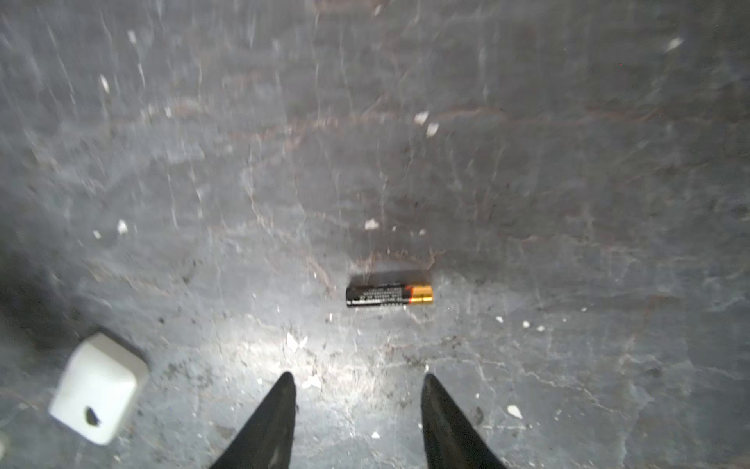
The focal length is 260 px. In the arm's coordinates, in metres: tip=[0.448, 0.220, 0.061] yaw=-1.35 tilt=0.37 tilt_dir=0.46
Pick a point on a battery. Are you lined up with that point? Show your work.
Battery: pixel (389, 295)
Spot straight below the gripper: (364, 324)
Offset right in the picture ≈ 0.013 m
Offset up in the picture ≈ 0.016 m
Picture right, in the arm's axes = (cos(yaw), sin(yaw)) = (cos(-1.35), sin(-1.35)) = (0.219, -0.976)
Picture up, in the arm's axes = (-sin(yaw), cos(yaw)) = (0.976, 0.219)
Move = offset right * picture right + offset up * picture up = 0.013 * (0.219, -0.976) + 0.016 * (0.976, 0.219) = (0.018, -0.009) m
Goal = tip + move = (0.448, 0.220) + (0.018, -0.009) = (0.466, 0.211) m
Length of the move = sqrt(0.018^2 + (-0.009)^2) = 0.02012 m
Lined up (within 0.02 m)? 0.02012 >= 0.02, so no
